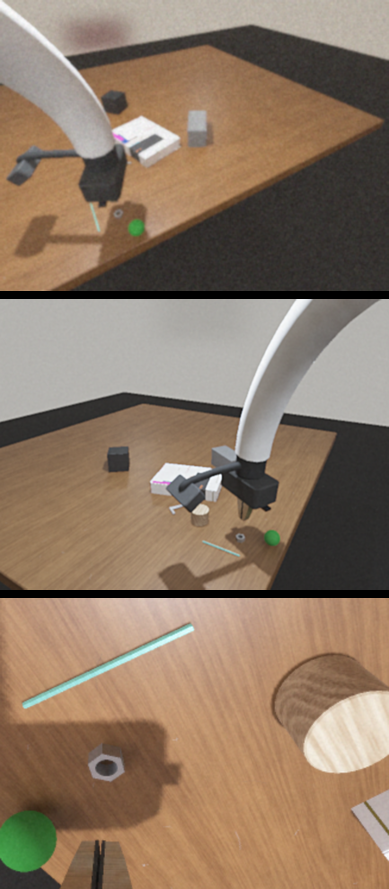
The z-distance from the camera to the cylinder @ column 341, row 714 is 14.5 centimetres.
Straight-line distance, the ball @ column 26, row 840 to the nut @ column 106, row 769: 5.3 centimetres.
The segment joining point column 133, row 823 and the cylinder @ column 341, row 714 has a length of 12.5 centimetres.
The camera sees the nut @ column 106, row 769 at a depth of 17.7 centimetres.
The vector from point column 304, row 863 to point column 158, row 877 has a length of 10.0 centimetres.
